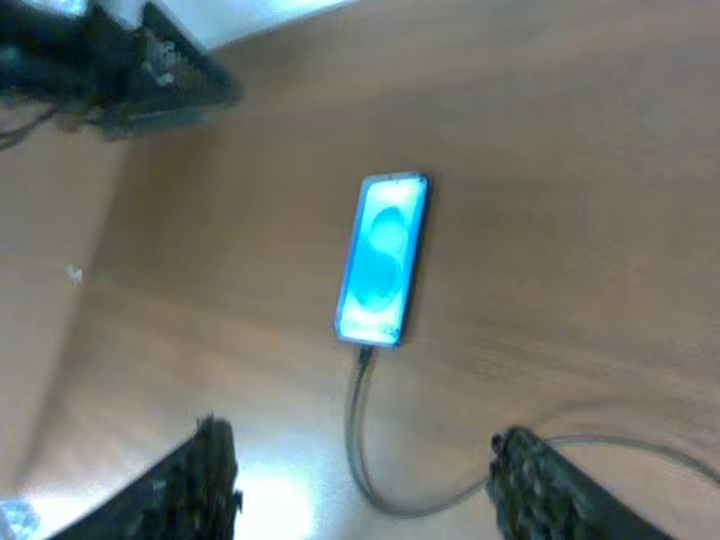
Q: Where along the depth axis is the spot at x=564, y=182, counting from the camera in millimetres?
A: 376 millimeters
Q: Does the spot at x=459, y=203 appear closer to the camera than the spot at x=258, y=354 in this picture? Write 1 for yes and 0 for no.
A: 1
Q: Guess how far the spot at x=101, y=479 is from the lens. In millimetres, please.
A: 679 millimeters
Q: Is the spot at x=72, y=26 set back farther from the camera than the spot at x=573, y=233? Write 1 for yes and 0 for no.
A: 0
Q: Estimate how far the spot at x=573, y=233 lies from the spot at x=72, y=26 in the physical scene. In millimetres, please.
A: 359 millimeters
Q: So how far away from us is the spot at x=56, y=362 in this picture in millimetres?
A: 864 millimeters
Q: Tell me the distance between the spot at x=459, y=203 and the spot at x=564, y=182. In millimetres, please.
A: 91 millimeters
